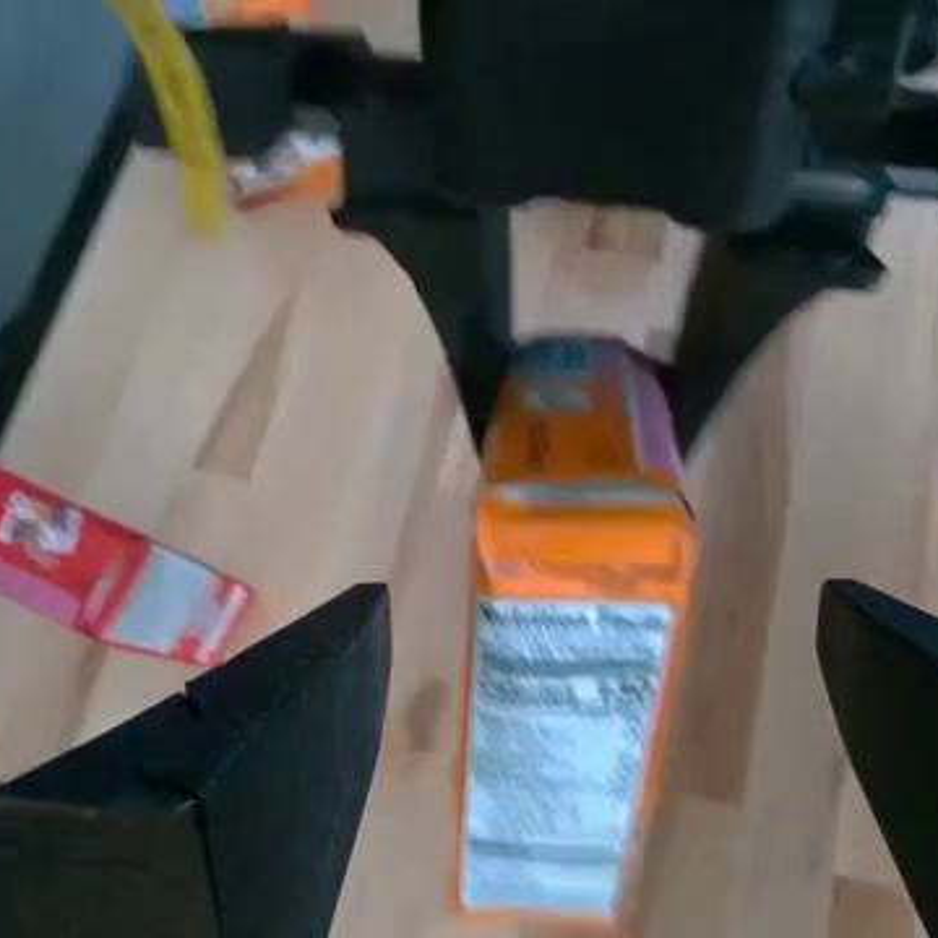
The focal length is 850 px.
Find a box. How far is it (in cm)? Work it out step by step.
Position in the image: (29, 545)
Edges: (65, 624), (112, 522)
Size in pixels = √((112 - 65)² + (624 - 522)²) = 112 px
Physical size ≈ 3.8 cm
Depth = focal length × physical size / size in pixels = 850 × 3.8 / 112 = 28.8 cm
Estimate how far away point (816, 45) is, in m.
0.097
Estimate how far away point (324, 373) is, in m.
0.451
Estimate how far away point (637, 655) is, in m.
0.155
